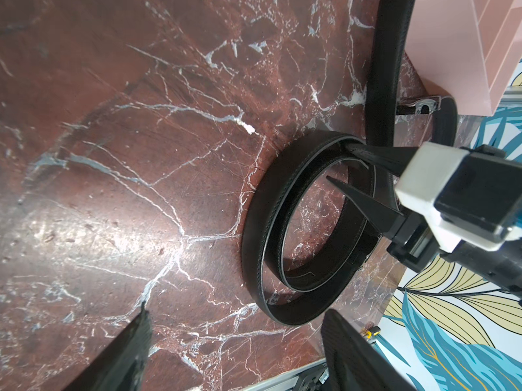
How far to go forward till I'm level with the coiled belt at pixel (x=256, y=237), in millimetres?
103
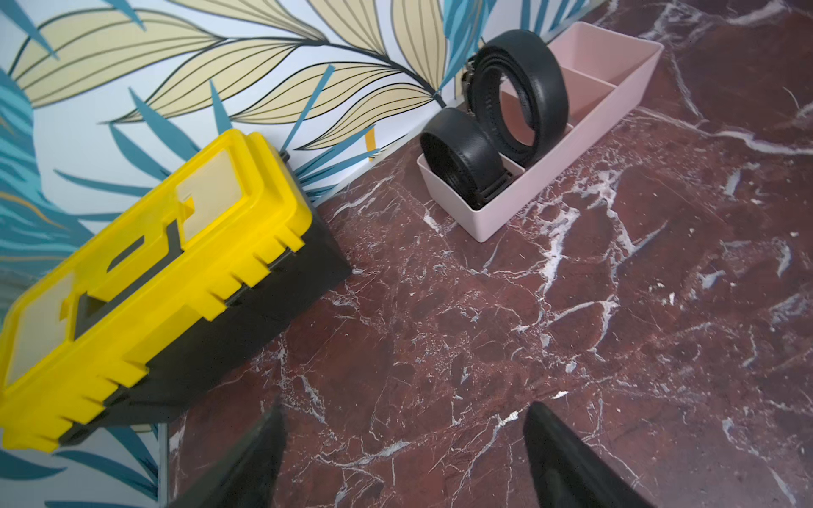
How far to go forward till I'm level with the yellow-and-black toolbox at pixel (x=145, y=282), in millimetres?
167
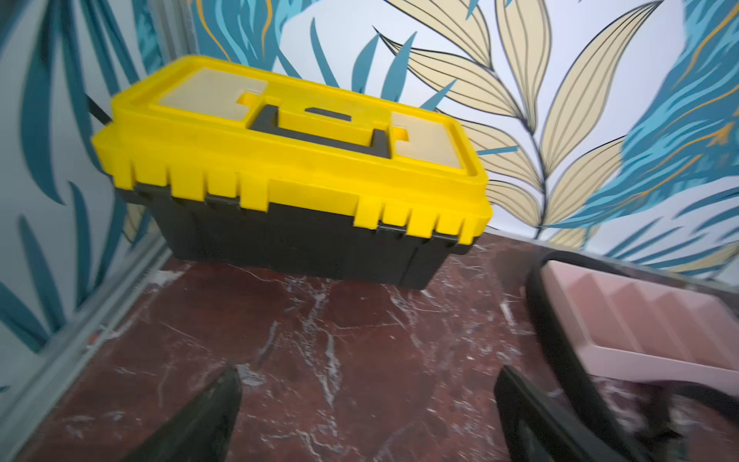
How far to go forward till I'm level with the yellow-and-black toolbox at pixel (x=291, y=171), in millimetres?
156
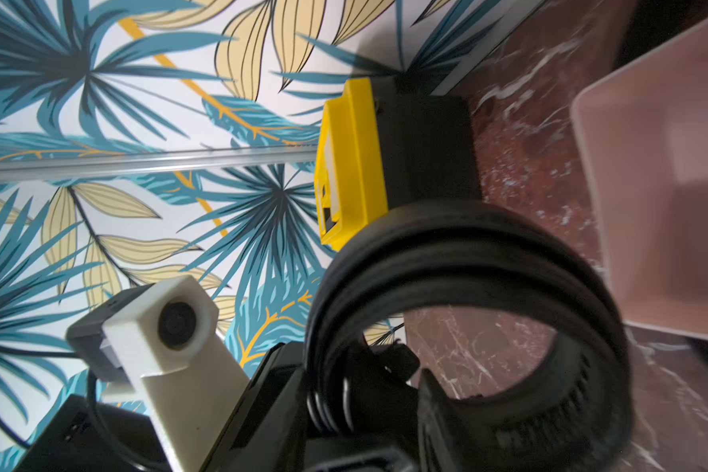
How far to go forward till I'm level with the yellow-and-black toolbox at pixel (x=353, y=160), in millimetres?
231
